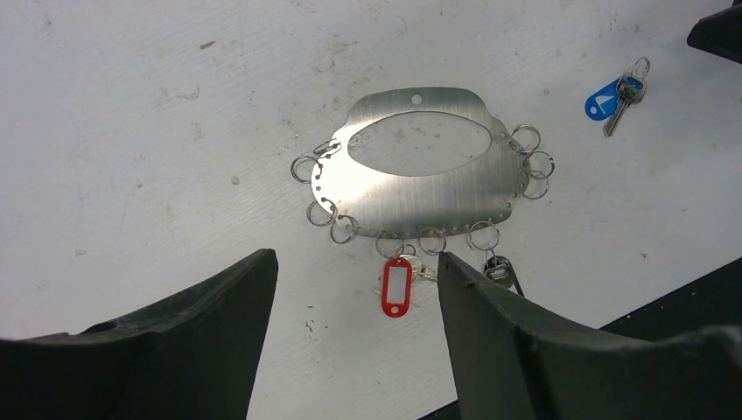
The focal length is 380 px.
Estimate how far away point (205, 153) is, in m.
0.299
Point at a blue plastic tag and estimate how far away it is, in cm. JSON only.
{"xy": [601, 104], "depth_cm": 30.5}
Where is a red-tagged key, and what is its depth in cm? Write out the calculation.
Location: (397, 269)
Edge pixels: (394, 317), (399, 257)
Apparent size = sqrt((399 - 394)^2 + (317 - 257)^2) = 60 px
Actual size ≈ 4.9 cm
Depth = focal length * actual size / apparent size = 380 * 4.9 / 60 = 31.0 cm
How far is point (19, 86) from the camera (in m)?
0.295
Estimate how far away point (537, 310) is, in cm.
8.6
